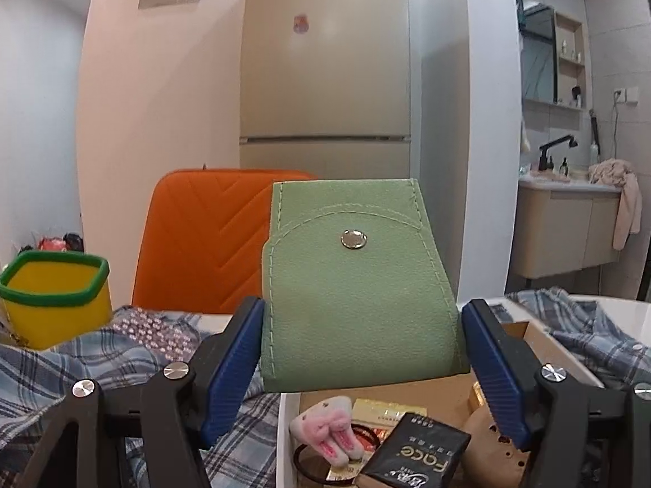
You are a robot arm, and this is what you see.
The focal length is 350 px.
To drag the black printed packet @ (x=411, y=470) across to the green snap pouch @ (x=358, y=295), does it go up or down in the image?
=> Up
Would you say the green snap pouch @ (x=358, y=295) is wider than 40 mm?
=> Yes
